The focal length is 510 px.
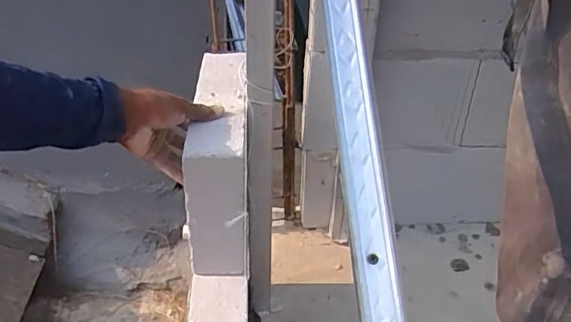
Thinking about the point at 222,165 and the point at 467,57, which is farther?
the point at 467,57

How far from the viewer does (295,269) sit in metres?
1.00

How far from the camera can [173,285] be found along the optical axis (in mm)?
1564

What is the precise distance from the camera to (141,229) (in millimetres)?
1632

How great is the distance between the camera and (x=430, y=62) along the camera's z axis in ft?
2.93

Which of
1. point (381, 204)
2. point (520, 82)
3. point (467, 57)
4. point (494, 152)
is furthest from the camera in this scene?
point (494, 152)

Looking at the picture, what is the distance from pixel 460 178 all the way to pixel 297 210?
1.133 ft

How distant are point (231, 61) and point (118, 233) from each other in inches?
39.14

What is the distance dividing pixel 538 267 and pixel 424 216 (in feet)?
1.77

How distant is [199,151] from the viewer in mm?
606

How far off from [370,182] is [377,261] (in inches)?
2.28

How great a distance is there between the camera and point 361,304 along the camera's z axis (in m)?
0.38

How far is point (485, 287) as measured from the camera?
944 millimetres

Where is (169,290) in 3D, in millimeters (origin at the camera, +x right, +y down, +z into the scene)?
(-353, 395, 1567)

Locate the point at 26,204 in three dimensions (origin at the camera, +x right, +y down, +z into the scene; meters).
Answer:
(-0.762, 0.129, 1.516)

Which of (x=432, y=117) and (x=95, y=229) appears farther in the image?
(x=95, y=229)

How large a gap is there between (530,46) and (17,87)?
487 mm

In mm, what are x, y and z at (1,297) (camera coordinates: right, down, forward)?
(-738, 353, 1335)

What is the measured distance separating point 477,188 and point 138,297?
41.28 inches

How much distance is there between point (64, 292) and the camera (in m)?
1.54

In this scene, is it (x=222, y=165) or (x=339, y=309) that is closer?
(x=222, y=165)

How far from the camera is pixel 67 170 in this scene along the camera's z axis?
1.53 meters

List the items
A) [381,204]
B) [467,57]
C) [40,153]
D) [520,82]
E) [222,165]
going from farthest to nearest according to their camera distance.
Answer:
1. [40,153]
2. [467,57]
3. [222,165]
4. [520,82]
5. [381,204]
